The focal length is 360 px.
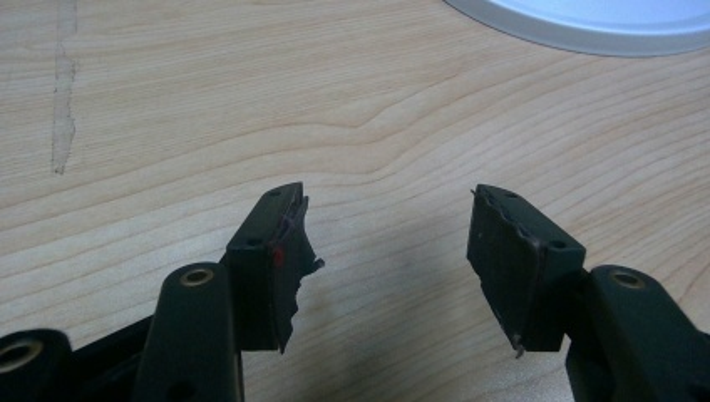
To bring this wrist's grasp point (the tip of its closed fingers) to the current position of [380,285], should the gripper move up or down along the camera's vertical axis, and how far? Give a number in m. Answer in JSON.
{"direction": "down", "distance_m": 0.026}

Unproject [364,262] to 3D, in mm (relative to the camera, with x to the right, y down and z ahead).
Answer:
(3, 21, 127)

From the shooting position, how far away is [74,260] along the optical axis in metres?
0.126

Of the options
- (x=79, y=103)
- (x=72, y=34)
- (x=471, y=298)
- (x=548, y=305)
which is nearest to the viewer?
(x=548, y=305)

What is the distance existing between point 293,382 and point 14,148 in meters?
0.153

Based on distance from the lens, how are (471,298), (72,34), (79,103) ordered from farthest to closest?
(72,34)
(79,103)
(471,298)

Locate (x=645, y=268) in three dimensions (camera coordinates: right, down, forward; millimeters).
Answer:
(101, 24, 126)

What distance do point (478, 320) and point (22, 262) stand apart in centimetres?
15.7

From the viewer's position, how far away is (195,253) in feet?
0.420

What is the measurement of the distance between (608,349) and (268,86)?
160 millimetres

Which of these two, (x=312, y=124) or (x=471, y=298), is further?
(x=312, y=124)

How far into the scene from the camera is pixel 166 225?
134mm

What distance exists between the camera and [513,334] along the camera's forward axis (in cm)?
8.1

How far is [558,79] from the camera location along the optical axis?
174 millimetres

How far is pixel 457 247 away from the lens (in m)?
0.130

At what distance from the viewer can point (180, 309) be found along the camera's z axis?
6.1 cm

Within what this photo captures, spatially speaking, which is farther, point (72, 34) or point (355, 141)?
point (72, 34)

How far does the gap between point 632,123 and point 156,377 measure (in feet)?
0.643

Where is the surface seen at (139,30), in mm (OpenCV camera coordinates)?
(-115, -91, 193)

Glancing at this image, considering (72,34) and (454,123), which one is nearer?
(454,123)

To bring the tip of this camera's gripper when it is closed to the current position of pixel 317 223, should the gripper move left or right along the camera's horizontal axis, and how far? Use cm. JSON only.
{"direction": "left", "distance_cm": 2.4}

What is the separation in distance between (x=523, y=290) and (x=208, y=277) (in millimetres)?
64

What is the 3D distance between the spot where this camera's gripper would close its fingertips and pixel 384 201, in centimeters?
2.8

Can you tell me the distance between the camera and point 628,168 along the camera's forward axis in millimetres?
148

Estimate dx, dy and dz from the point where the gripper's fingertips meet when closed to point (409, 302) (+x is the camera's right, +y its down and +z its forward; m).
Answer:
(0.008, 0.031, 0.008)

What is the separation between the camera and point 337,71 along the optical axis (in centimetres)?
17.7

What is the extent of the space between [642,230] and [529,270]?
92 millimetres
